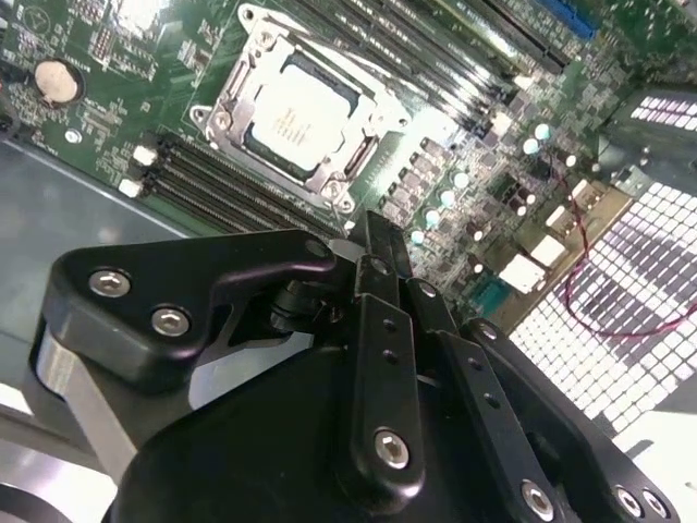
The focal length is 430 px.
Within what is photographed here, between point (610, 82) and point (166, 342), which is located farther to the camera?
point (610, 82)

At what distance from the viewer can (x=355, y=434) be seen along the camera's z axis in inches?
2.46

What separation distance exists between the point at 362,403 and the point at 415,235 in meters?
0.198

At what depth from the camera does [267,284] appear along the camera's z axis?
100 mm

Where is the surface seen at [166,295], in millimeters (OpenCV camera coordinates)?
(-31, 6, 75)

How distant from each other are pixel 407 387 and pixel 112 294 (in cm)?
5.2

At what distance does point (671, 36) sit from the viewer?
6.77 inches

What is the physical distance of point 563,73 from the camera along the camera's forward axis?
0.751 ft

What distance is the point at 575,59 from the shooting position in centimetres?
22.6

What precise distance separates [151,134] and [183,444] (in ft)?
0.660

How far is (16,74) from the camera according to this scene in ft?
0.711

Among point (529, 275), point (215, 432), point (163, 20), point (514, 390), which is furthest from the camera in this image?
point (529, 275)

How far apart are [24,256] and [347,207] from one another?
0.201 meters

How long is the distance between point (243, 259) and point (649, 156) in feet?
0.758

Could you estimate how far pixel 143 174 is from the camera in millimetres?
228

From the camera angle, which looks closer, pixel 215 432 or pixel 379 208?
pixel 215 432

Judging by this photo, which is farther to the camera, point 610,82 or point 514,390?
point 610,82

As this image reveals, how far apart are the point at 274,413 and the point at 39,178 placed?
0.240 metres

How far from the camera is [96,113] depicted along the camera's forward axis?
230 mm

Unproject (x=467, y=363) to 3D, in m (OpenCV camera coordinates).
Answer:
(0.026, 0.022, 0.092)

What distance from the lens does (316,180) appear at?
0.798ft

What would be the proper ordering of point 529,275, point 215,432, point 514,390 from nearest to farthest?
1. point 215,432
2. point 514,390
3. point 529,275

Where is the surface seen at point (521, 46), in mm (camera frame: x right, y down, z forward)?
(90, -110, 220)
